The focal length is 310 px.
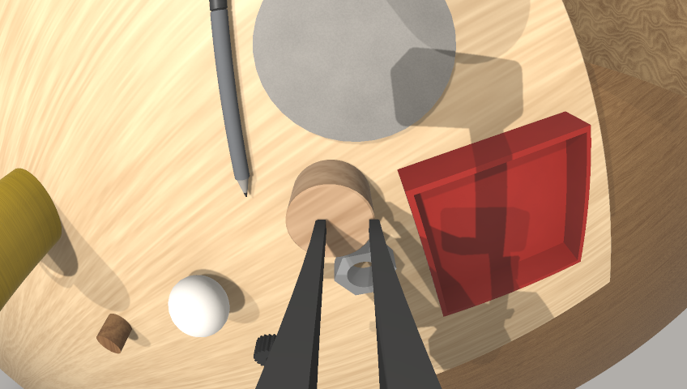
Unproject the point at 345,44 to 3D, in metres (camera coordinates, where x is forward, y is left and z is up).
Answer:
(0.126, -0.001, 0.065)

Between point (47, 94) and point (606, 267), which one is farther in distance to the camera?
point (606, 267)

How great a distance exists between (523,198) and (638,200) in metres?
1.942

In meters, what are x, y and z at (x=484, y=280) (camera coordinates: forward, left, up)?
(0.195, -0.097, -0.059)

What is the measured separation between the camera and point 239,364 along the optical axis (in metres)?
0.264

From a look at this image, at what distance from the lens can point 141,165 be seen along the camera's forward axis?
0.158 meters

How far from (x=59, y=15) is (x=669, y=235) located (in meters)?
2.944

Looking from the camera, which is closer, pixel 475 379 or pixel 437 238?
pixel 437 238

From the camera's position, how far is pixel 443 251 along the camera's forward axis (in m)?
0.186

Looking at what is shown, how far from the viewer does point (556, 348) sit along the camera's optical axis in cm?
197.2

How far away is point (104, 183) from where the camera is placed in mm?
163

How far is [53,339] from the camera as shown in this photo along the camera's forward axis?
0.961 feet

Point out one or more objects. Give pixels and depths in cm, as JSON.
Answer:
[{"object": "tray", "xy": [502, 210], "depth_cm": 17.2}, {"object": "cylinder", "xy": [333, 203], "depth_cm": 13.9}, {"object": "nut", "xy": [356, 275], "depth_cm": 18.9}, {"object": "ball", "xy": [198, 305], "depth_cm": 16.9}, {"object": "pen", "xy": [228, 91], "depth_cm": 13.2}, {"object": "coaster", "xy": [354, 62], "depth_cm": 13.0}]

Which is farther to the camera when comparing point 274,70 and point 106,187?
point 106,187

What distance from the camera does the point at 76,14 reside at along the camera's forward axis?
0.357 ft

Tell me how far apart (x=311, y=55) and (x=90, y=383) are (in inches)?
25.74

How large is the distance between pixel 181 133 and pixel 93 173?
8.0 centimetres

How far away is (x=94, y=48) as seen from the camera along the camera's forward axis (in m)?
0.121
